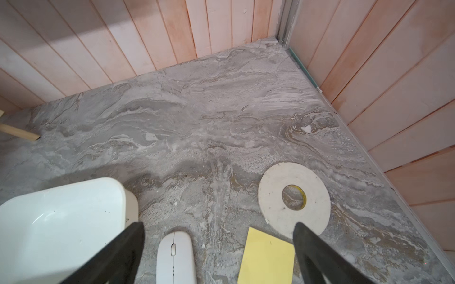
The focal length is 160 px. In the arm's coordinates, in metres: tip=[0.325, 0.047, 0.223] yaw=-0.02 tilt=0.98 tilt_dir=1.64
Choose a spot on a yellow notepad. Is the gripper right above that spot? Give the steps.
Yellow notepad: pixel (267, 260)
Where the gripper would land: (234, 234)
Gap right in the picture ≈ 0.054 m
Gap up in the picture ≈ -0.033 m
Picture right, in the arm's axes = (cos(yaw), sin(yaw)) = (cos(-0.02), sin(-0.02)) = (1.000, -0.020)
Picture up, in the arm's axes = (-sin(yaw), cos(yaw)) = (0.020, 1.000)
Move = gap right × picture right + gap up × picture up = 0.054 × (1.000, -0.020) + (-0.033) × (0.020, 1.000) = (0.053, -0.034) m
Goal = tip + move = (0.325, 0.047) + (0.053, -0.034) = (0.378, 0.013) m
Length of the move = √(0.053² + (-0.034)²) = 0.063 m
Lined up (within 0.02 m)? 0.063 ≥ 0.02, so no
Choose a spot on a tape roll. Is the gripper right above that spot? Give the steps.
Tape roll: pixel (283, 175)
Where the gripper would land: (234, 234)
Gap right in the picture ≈ 0.099 m
Gap up in the picture ≈ 0.096 m
Picture right, in the arm's axes = (cos(yaw), sin(yaw)) = (cos(-0.02), sin(-0.02)) = (1.000, -0.020)
Picture up, in the arm's axes = (-sin(yaw), cos(yaw)) = (0.020, 1.000)
Move = gap right × picture right + gap up × picture up = 0.099 × (1.000, -0.020) + 0.096 × (0.020, 1.000) = (0.101, 0.094) m
Goal = tip + move = (0.325, 0.047) + (0.101, 0.094) = (0.426, 0.141) m
Length of the move = √(0.101² + 0.094²) = 0.138 m
Lined up (within 0.02 m)? 0.138 ≥ 0.02, so no
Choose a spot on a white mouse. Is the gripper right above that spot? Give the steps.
White mouse: pixel (176, 269)
Where the gripper would land: (234, 234)
Gap right in the picture ≈ -0.088 m
Gap up in the picture ≈ -0.045 m
Picture right, in the arm's axes = (cos(yaw), sin(yaw)) = (cos(-0.02), sin(-0.02)) = (1.000, -0.020)
Picture up, in the arm's axes = (-sin(yaw), cos(yaw)) = (0.020, 1.000)
Move = gap right × picture right + gap up × picture up = -0.088 × (1.000, -0.020) + (-0.045) × (0.020, 1.000) = (-0.089, -0.043) m
Goal = tip + move = (0.325, 0.047) + (-0.089, -0.043) = (0.236, 0.004) m
Length of the move = √((-0.089)² + (-0.043)²) = 0.099 m
Lined up (within 0.02 m)? 0.099 ≥ 0.02, so no
